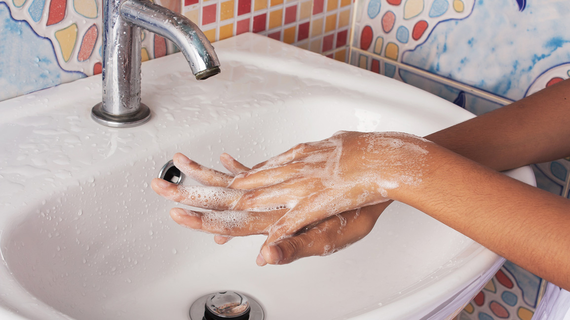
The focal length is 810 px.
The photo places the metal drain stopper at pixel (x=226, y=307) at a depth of 687 mm.
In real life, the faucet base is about 51 mm long.
